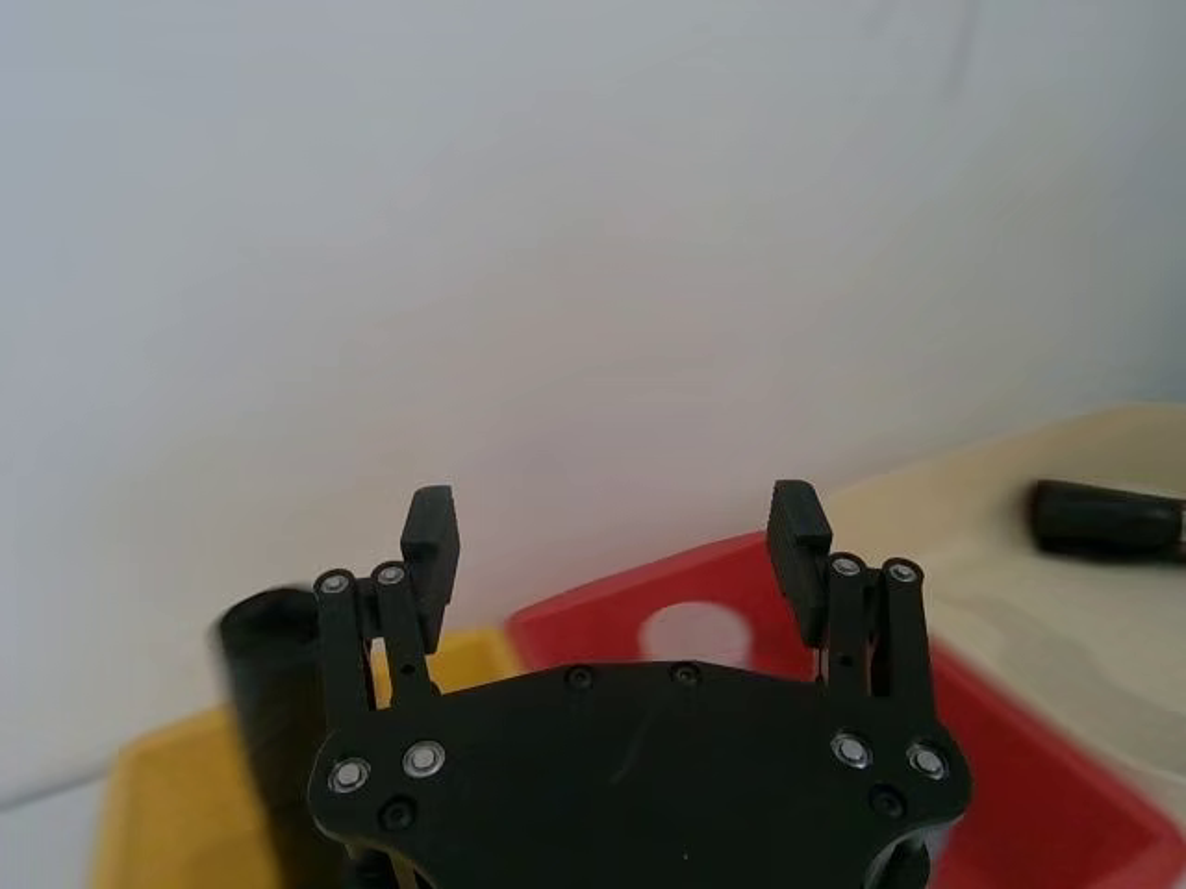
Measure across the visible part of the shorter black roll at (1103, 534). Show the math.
True size ~ 5.8 cm
Edge pixels: (1100, 562), (1110, 489)
Apparent size = sqrt((1110 - 1100)**2 + (562 - 489)**2) = 74 px
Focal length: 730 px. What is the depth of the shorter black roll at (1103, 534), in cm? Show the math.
Distance = focal length * true size / apparent size = 730 * 5.8 / 74 = 57.2 cm
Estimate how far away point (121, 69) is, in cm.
28.8
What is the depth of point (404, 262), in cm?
36.2
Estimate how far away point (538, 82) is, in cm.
35.9
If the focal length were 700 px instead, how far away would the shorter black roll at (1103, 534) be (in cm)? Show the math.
Distance = focal length * true size / apparent size = 700 * 5.8 / 74 = 54.9 cm
